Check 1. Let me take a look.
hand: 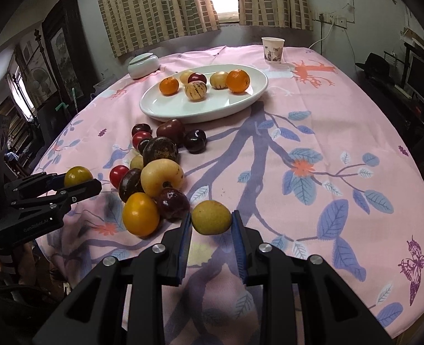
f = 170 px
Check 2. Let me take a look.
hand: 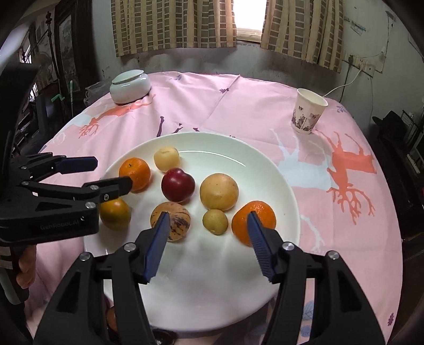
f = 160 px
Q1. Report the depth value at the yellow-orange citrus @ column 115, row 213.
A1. 15.0 cm

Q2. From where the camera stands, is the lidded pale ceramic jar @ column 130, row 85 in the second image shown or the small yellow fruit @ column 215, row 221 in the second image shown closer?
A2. the small yellow fruit

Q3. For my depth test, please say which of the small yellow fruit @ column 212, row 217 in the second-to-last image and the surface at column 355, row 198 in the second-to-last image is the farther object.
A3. the surface at column 355, row 198 in the second-to-last image

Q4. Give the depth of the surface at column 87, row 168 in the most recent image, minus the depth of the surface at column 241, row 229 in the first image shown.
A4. 6.5 cm

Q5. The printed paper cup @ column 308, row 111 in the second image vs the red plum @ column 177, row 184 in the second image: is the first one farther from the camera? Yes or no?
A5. yes

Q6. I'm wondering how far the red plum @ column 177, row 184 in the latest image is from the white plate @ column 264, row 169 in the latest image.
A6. 11.4 cm

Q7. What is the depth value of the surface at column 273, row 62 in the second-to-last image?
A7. 41.4 cm

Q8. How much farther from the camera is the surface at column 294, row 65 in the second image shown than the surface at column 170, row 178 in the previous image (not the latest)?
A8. 57.0 cm

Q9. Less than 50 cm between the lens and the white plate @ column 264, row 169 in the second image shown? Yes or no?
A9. yes

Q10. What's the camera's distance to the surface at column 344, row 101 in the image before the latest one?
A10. 23.4 cm

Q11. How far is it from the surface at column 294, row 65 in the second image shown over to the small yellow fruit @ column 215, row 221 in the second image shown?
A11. 101.9 cm

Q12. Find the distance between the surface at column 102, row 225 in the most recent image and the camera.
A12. 16.5 cm

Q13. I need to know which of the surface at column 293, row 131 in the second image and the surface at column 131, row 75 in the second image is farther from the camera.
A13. the surface at column 131, row 75 in the second image

